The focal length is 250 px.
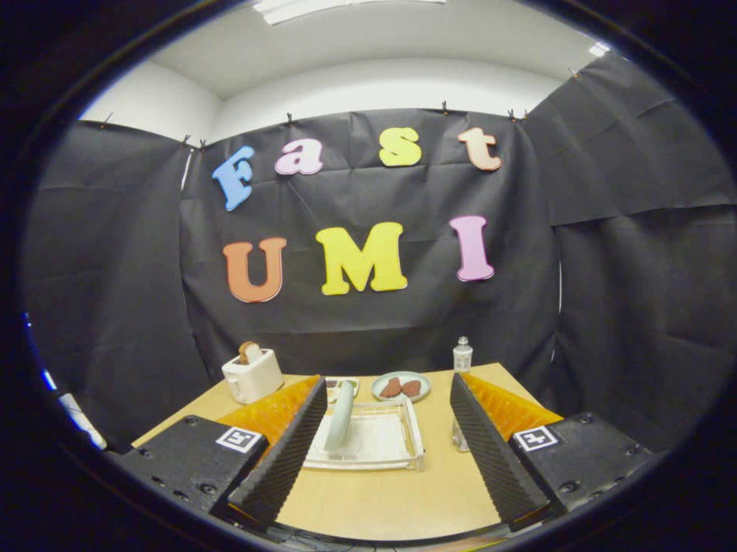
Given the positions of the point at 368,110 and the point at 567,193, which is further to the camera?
the point at 368,110

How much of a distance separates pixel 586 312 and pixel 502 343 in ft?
1.406

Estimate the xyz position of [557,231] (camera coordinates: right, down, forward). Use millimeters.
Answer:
(866, -250, 880)

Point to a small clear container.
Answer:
(461, 440)

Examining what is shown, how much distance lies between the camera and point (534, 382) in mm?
937

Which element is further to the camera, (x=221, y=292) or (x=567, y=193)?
(x=221, y=292)

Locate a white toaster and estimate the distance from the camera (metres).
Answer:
[251,376], 0.646 metres

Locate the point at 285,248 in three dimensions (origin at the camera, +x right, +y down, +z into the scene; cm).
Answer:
(-35.3, -13.7, 101.1)

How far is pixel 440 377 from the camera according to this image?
79.6cm

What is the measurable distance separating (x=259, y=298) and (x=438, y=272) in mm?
780

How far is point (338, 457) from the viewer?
403 millimetres

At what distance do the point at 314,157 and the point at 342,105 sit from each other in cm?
43.1

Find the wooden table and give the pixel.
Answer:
[384, 498]

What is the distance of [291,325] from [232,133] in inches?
50.69

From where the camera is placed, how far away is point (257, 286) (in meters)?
1.014

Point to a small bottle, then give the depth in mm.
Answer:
(462, 355), 693 mm

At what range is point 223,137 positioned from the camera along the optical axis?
102.5 cm

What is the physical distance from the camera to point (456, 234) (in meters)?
0.974

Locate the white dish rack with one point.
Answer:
[384,459]

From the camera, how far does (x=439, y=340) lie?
990 mm

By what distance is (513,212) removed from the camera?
0.938 m

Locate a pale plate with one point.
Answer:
[342,414]

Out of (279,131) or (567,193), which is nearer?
(567,193)
